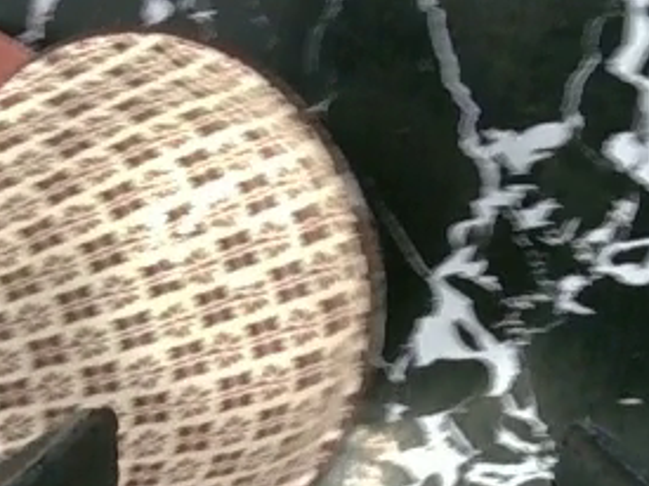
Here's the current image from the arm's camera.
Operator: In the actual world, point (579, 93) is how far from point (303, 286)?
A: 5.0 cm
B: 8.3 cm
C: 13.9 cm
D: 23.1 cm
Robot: B: 8.3 cm
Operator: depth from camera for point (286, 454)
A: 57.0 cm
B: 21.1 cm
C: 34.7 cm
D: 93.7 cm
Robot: B: 21.1 cm
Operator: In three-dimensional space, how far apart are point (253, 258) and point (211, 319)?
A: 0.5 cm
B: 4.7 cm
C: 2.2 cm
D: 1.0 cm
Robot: C: 2.2 cm
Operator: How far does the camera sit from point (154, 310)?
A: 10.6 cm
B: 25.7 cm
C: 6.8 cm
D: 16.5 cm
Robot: B: 25.7 cm
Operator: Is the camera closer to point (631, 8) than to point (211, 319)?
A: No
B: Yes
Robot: B: Yes
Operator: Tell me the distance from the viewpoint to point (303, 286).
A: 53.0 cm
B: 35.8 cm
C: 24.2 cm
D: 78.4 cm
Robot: C: 24.2 cm
